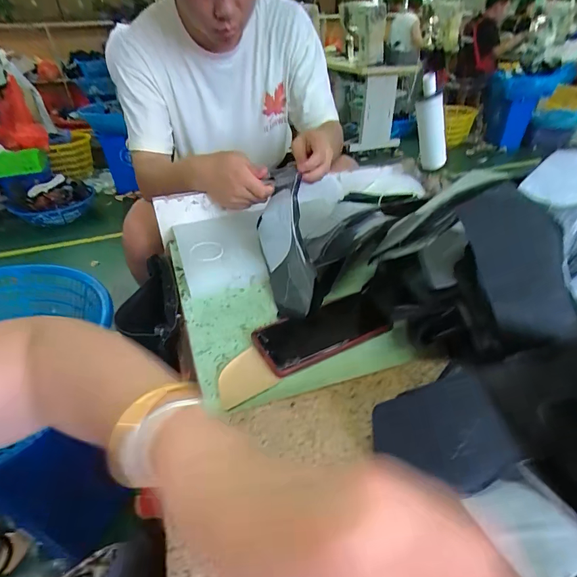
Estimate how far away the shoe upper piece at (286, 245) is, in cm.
54.0
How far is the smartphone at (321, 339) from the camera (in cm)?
45.0
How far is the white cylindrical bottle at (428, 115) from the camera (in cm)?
71.7
